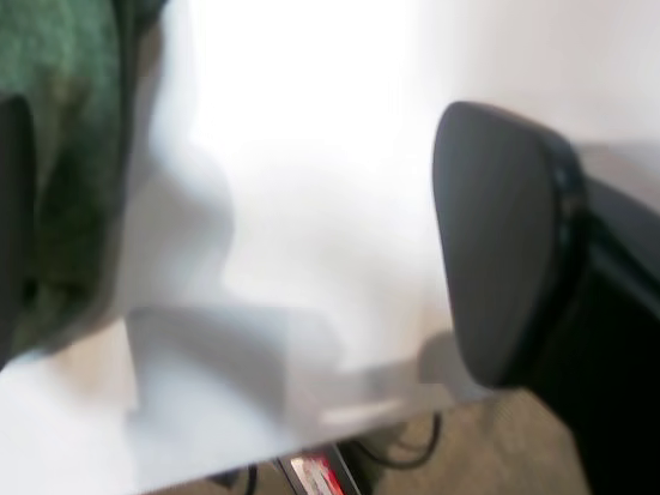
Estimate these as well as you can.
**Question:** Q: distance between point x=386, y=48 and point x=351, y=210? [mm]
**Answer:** 29

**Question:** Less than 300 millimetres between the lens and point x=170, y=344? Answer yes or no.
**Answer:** yes

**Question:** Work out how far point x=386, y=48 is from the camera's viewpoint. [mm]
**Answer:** 113

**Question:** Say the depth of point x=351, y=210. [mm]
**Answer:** 123

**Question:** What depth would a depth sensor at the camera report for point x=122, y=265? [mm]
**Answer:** 135

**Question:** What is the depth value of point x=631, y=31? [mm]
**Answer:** 106

